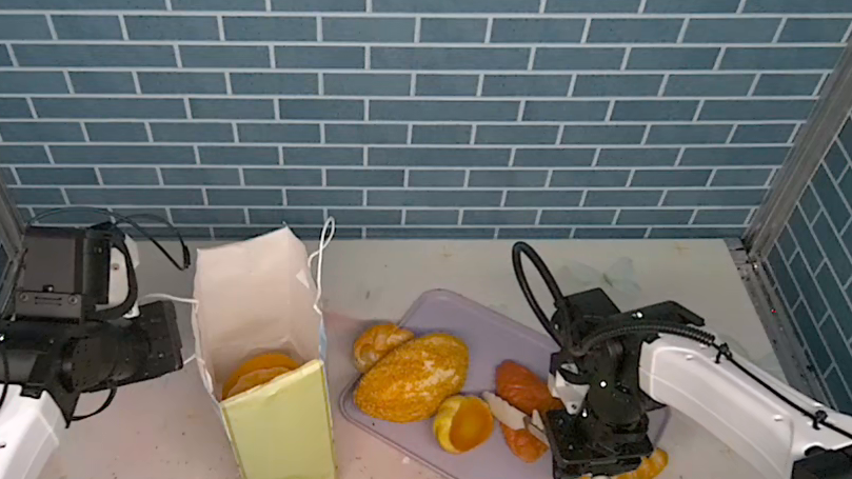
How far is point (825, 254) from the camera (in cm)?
112.3
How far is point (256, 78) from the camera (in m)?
1.058
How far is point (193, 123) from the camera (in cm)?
111.8
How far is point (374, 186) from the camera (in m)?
1.211
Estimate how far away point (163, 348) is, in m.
0.696
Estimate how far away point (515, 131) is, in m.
1.125
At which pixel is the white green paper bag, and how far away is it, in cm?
(258, 295), 93.2 cm
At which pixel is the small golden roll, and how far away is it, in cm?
(372, 345), 104.3 cm
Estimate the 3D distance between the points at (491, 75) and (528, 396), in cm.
43.7
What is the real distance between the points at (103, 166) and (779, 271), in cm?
107.4
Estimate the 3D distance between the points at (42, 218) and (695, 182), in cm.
103.7
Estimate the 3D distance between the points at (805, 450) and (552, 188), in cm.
75.0
